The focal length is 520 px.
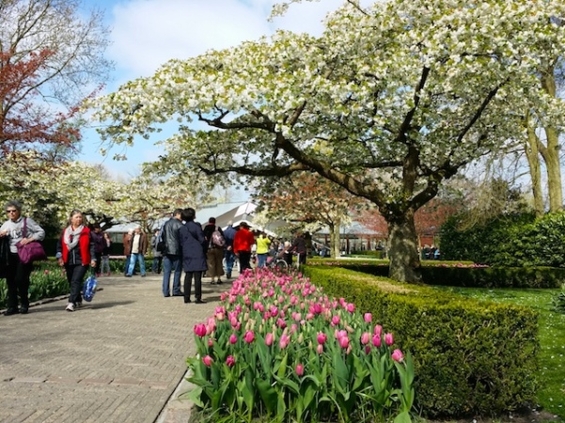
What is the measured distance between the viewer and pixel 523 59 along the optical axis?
9.57 metres

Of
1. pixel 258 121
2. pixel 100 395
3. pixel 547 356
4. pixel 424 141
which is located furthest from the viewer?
pixel 424 141

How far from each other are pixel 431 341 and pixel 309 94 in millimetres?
6486

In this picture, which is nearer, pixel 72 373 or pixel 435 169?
pixel 72 373

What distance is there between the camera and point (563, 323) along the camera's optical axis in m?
8.77

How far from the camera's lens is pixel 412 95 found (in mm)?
9992

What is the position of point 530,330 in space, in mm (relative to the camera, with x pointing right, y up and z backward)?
(1945, -932, -4109)

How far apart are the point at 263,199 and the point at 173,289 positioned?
538cm

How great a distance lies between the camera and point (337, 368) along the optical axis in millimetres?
3523

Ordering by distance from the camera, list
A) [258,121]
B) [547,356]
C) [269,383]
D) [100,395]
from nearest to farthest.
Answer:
[269,383] < [100,395] < [547,356] < [258,121]

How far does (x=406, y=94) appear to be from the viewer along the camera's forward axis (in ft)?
35.1

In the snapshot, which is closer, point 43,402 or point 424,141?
point 43,402

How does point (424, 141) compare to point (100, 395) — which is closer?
point (100, 395)

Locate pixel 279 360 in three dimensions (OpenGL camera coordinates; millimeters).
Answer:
(-20, -1074, -3777)

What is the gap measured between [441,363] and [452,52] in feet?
23.2

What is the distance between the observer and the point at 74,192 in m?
28.9

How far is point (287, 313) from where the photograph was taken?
5.64m

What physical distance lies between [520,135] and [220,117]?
7715 millimetres

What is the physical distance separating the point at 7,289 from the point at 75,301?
3.98 feet

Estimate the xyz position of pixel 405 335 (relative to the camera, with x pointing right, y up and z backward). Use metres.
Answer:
(1.06, -1.06, -4.50)

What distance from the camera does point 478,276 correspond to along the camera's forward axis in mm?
18688

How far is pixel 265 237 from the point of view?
61.0 ft

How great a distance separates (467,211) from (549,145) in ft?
21.3
